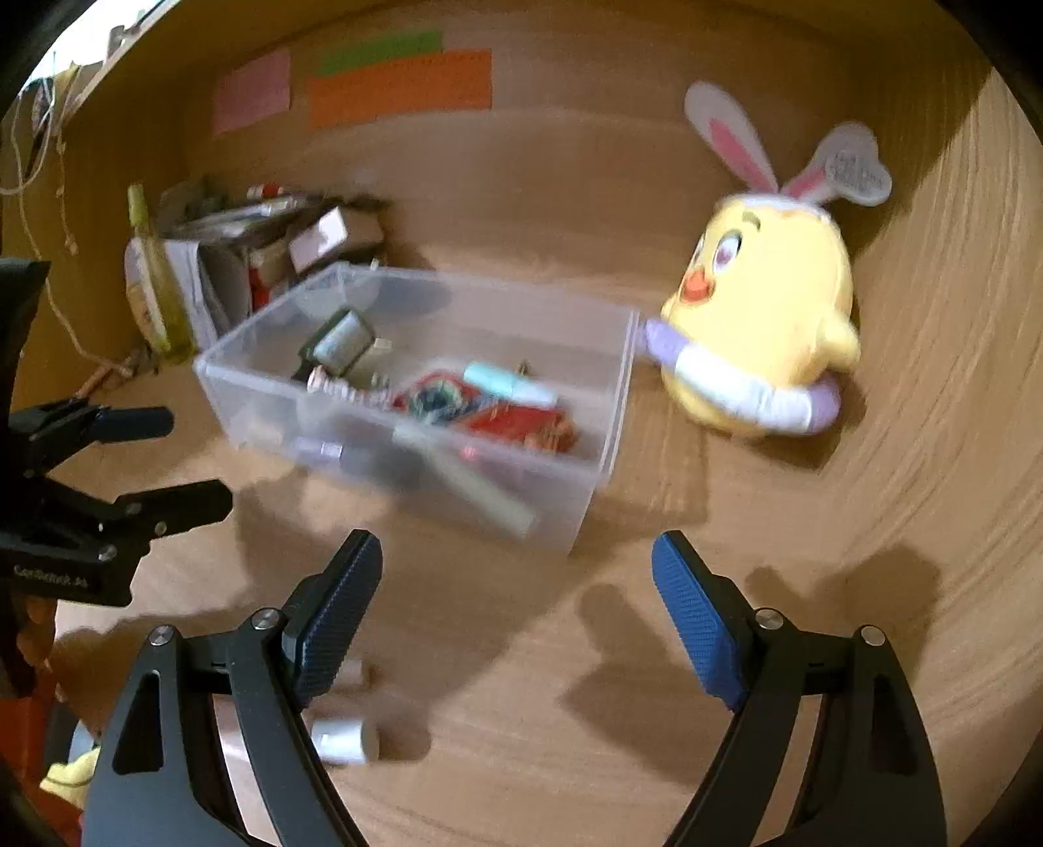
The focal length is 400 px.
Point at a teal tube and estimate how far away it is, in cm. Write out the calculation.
Location: (505, 382)
Edges: (462, 372), (558, 400)
Span in the image = √((558 - 462)² + (400 - 372)²) = 100 px
Real span ≈ 7.6 cm
Distance from the camera = focal length × real span / span in the image = 400 × 7.6 / 100 = 30.4 cm
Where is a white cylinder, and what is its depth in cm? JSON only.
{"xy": [345, 740], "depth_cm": 11.2}
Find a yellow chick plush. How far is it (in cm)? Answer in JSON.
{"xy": [770, 300], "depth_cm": 19.0}
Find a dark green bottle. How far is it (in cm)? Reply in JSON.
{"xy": [339, 339], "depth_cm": 27.3}
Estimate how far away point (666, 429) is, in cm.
28.3
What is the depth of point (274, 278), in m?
0.339
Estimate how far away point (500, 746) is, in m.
0.131
